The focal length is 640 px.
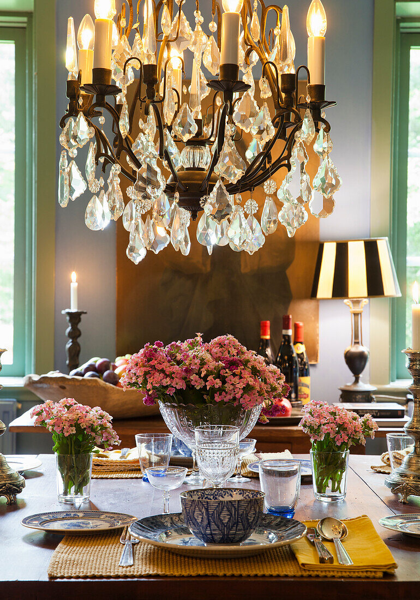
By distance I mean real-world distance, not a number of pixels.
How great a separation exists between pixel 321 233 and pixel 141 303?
84cm

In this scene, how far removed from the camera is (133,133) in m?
2.80

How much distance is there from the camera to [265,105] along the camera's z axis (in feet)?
4.72

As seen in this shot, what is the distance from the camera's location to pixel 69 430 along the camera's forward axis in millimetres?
1256

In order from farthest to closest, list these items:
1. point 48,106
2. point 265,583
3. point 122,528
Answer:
point 48,106 > point 122,528 > point 265,583

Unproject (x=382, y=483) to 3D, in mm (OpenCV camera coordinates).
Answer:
(410, 436, 1523)

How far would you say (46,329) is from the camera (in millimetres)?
2783

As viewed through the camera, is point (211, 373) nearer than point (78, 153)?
Yes

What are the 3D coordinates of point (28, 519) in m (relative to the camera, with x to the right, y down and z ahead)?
(-0.32, 0.39, 1.14)

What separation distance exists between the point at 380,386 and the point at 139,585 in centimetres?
208

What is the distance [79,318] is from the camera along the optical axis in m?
2.58

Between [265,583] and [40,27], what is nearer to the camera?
[265,583]

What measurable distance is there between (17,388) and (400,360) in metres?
1.74

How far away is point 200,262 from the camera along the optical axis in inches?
109

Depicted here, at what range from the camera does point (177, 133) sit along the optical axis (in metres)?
1.54

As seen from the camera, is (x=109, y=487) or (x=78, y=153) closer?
(x=109, y=487)

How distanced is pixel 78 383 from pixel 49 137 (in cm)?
124

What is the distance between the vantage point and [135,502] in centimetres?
132

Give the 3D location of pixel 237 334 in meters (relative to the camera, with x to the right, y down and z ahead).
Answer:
(0.12, 0.15, 2.78)

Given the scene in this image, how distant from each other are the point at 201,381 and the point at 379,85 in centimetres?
202

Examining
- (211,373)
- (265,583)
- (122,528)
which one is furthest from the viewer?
(211,373)

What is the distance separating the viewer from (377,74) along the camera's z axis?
284 centimetres

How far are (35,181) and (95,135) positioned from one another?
4.29 feet
